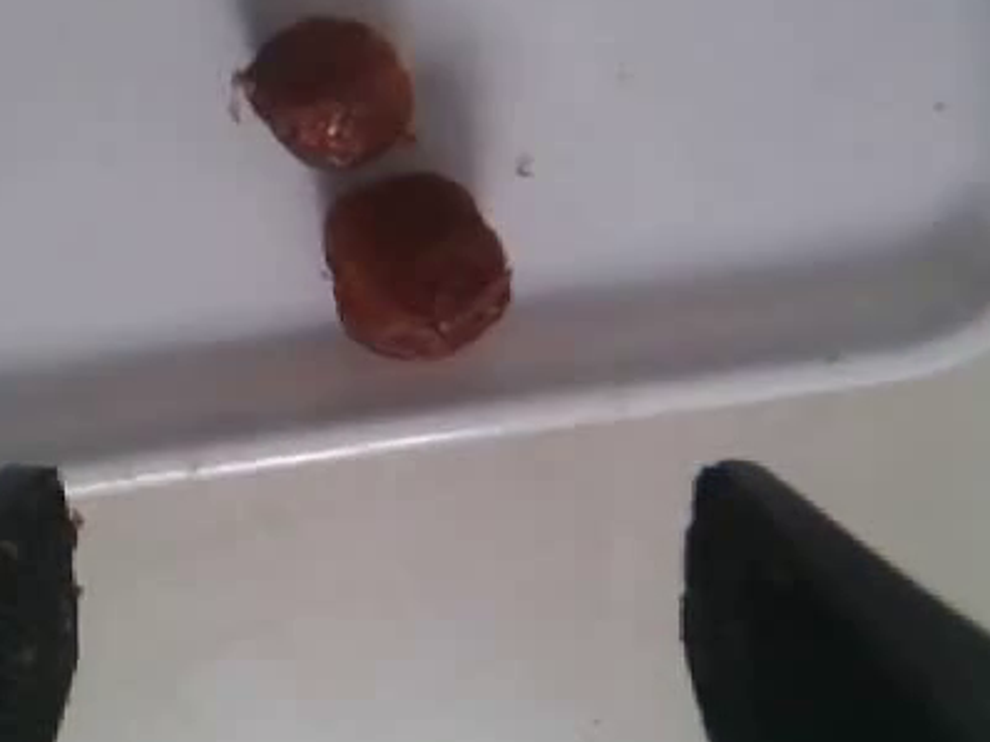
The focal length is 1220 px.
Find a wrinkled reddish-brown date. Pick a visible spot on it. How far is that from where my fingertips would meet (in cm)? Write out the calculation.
Where the fingertips would meet: at (387, 558), depth ≈ 12.0 cm
Wrinkled reddish-brown date: at (416, 262), depth ≈ 17.1 cm
Forward = object depth - fingertip depth = 17.1 - 12.0 = 5.1 cm
Right of the fingertips ≈ 0.5 cm
Down from the fingertips ≈ -2.7 cm
Total distance = sqrt(forward^2 + right^2 + down^2) = sqrt(5.1^2 + 0.5^2 + (-2.7)^2) = 5.8 cm
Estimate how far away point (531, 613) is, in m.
0.218
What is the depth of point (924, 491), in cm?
21.7
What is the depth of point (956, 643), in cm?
8.4
